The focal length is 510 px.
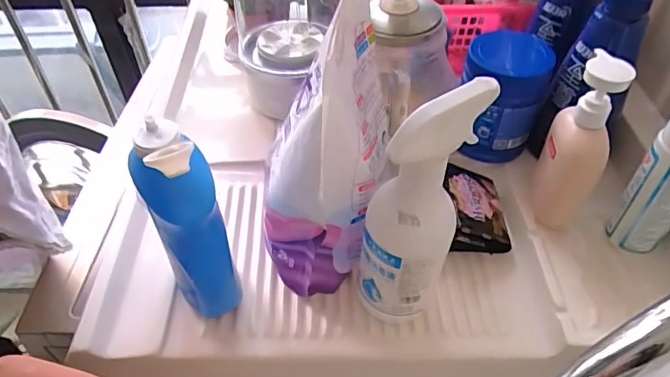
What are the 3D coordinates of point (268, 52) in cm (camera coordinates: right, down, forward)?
(-7.9, -16.1, 60.2)

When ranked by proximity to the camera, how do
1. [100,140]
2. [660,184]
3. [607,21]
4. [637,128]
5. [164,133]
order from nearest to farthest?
[164,133]
[660,184]
[607,21]
[637,128]
[100,140]

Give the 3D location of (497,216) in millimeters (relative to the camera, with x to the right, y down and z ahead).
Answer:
(169, 29, 522)

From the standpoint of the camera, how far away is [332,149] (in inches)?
14.83

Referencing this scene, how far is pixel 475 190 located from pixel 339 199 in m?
0.181

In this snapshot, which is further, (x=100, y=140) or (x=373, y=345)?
(x=100, y=140)

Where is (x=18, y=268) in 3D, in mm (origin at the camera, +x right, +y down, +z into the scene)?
(-442, 113, 711)

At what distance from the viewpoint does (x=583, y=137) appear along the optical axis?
0.458 meters

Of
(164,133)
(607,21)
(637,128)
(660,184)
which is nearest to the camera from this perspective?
(164,133)

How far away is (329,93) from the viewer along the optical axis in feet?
1.114

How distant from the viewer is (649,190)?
443 mm

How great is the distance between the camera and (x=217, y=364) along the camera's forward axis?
444mm

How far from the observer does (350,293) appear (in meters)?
0.483

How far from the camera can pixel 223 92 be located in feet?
3.588

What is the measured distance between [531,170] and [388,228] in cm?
27.1

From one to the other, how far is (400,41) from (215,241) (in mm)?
261

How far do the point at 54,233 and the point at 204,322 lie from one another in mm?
176

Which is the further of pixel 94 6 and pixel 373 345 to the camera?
pixel 94 6

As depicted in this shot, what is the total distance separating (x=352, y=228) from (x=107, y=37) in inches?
36.40

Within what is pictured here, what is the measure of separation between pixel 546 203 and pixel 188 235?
0.356m

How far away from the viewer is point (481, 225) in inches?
19.56

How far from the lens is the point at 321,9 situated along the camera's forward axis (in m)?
0.707

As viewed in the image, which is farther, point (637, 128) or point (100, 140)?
point (100, 140)
